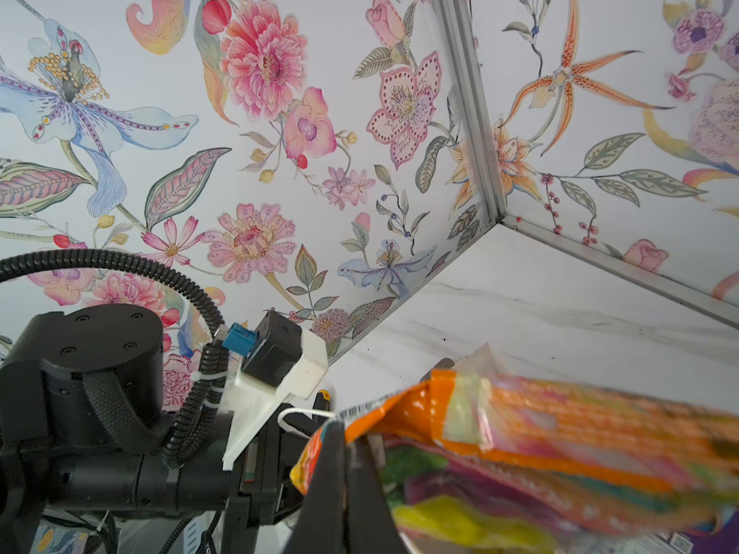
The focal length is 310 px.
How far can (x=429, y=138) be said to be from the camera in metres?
0.592

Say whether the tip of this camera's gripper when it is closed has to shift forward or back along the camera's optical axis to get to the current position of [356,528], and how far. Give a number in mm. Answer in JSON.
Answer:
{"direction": "back", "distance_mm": 34}

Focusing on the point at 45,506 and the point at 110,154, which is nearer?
the point at 45,506

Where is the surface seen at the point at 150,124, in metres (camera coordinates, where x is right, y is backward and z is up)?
(-0.292, -0.378, 0.190)

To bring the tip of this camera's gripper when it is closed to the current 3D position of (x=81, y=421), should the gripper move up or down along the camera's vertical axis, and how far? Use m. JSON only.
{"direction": "down", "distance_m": 0.026}

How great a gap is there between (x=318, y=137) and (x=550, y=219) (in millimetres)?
471

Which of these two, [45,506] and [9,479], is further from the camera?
[45,506]

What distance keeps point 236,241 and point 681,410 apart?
1.712 feet

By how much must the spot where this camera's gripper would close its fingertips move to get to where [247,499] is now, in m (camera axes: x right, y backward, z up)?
(-0.065, -0.091, -0.079)

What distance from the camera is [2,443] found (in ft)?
0.486

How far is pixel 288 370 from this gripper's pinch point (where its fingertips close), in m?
0.099

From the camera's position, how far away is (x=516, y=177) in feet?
2.109

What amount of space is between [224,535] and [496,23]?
639mm

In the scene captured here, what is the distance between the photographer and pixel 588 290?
534mm

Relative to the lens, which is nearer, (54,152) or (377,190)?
(54,152)

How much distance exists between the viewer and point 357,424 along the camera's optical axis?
8.7 centimetres

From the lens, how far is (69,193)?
14.49 inches

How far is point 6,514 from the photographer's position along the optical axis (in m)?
0.149

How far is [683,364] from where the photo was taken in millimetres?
430

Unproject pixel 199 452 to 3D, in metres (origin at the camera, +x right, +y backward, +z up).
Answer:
(-0.113, -0.200, -0.108)

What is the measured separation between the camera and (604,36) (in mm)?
382

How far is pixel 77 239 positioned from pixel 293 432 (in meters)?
0.417

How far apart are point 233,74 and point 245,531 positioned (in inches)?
18.48

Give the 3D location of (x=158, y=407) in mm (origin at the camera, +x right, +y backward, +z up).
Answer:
(-135, -189, -78)

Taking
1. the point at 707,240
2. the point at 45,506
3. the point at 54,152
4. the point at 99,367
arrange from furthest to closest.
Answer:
the point at 707,240 → the point at 54,152 → the point at 45,506 → the point at 99,367

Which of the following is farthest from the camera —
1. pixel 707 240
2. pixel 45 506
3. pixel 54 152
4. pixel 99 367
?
pixel 707 240

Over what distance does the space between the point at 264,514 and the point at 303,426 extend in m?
0.058
